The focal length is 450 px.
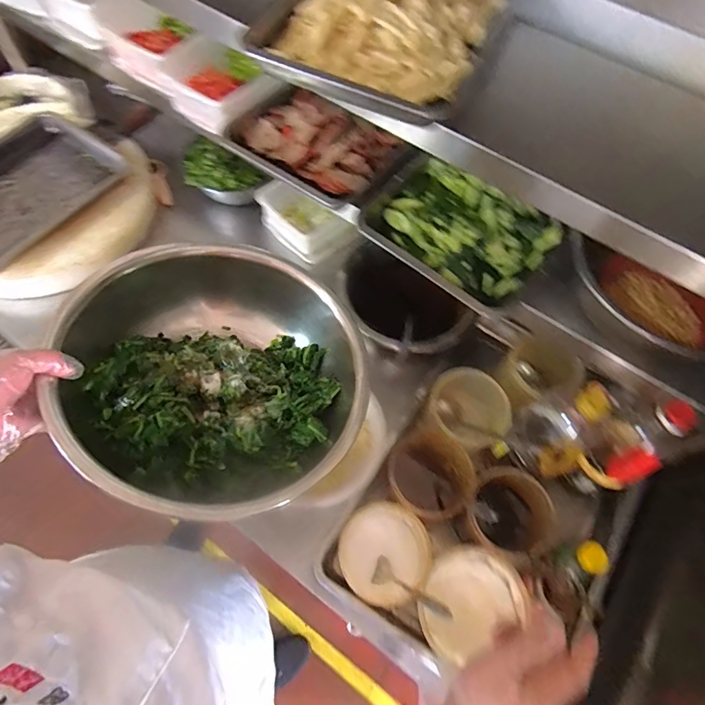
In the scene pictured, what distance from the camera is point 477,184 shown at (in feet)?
2.433

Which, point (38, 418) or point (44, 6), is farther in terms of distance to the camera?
point (44, 6)

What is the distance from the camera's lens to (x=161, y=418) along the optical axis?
57.4 centimetres

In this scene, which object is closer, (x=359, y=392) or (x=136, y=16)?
(x=359, y=392)

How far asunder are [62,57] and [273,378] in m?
1.084

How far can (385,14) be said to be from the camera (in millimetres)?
588

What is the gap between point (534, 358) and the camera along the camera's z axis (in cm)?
80.7

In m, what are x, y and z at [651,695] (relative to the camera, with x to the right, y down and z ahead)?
(0.422, 0.485, 0.634)

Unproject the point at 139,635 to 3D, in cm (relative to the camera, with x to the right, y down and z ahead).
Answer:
(-17.7, 23.5, 37.3)

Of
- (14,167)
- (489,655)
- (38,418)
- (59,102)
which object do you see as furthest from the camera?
(59,102)

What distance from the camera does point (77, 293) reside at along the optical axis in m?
0.556

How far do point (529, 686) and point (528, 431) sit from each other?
33.1cm

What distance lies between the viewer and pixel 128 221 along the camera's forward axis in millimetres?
943

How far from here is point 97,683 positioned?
0.310 meters

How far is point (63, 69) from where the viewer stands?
1169mm

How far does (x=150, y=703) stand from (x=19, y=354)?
35.1 cm

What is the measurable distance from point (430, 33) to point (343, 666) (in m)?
1.500

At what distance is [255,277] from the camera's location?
78.1 centimetres

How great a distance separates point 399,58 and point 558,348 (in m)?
0.515

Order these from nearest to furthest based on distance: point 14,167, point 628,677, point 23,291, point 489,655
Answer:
point 489,655
point 628,677
point 23,291
point 14,167

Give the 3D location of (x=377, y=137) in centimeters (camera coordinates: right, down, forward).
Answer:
(4.5, -38.8, 80.9)

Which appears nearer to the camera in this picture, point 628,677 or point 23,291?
point 628,677

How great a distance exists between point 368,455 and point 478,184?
1.596 ft
